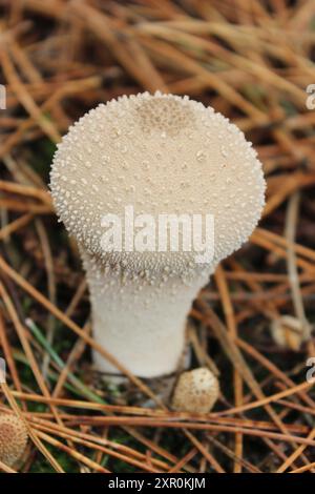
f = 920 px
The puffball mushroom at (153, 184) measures 0.039 meters across.
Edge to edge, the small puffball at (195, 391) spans 0.010 meters.
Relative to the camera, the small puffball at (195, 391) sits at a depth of 0.205 meters.
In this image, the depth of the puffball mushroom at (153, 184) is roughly 0.171 meters.
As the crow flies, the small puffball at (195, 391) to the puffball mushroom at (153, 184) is 0.056 meters.
